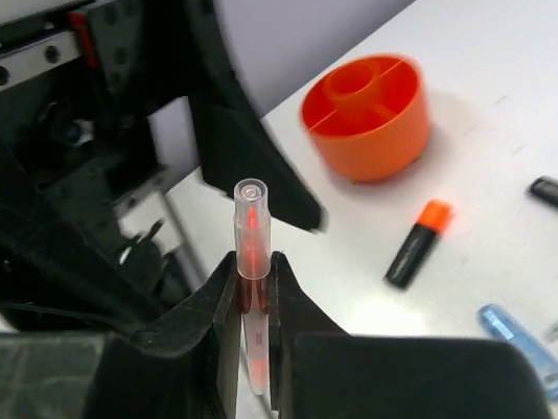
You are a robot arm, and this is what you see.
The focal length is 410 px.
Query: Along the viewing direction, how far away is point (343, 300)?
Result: 44.5 cm
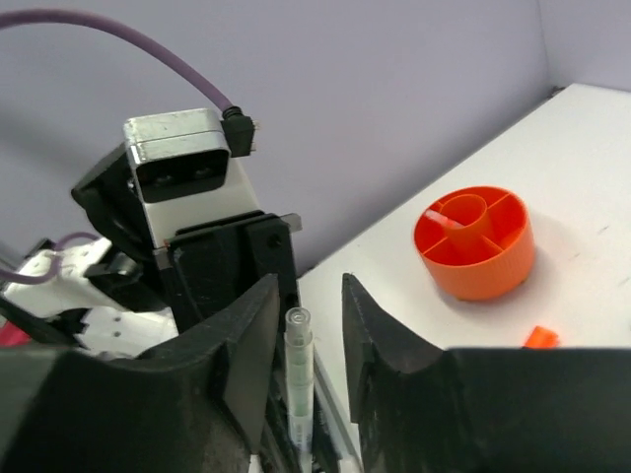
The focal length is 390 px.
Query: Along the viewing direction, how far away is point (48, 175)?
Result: 56.9 cm
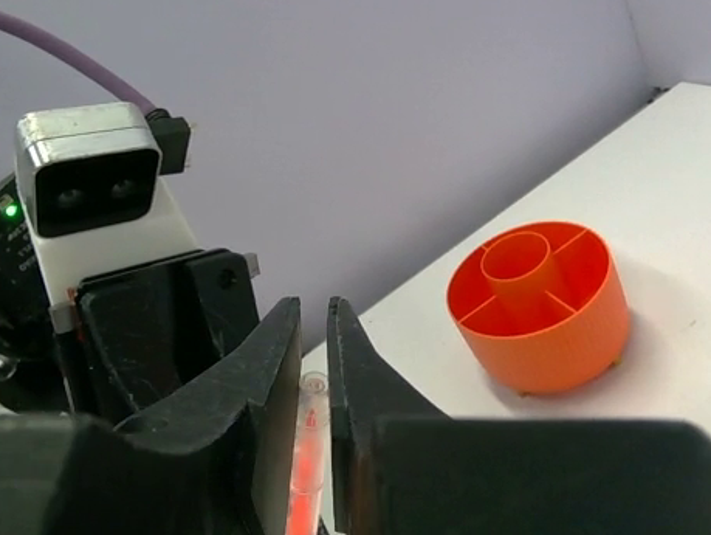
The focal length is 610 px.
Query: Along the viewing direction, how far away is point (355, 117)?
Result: 73.7 cm
